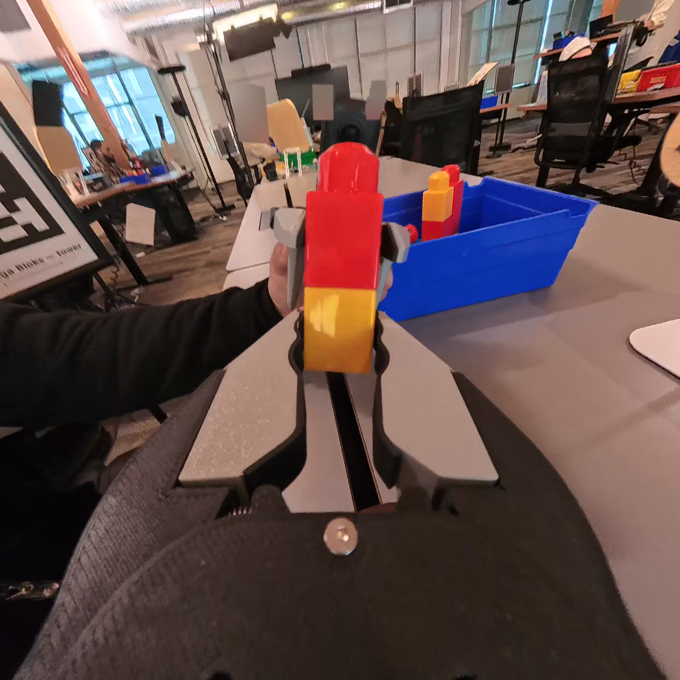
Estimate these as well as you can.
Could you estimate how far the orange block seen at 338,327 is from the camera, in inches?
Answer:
4.8
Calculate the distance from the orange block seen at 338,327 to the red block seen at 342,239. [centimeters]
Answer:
3.6
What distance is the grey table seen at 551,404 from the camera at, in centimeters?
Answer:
24.1
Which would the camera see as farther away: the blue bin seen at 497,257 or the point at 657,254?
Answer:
point at 657,254
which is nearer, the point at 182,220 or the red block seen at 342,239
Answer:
red block seen at 342,239
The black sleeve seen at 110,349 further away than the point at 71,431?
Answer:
Nope.
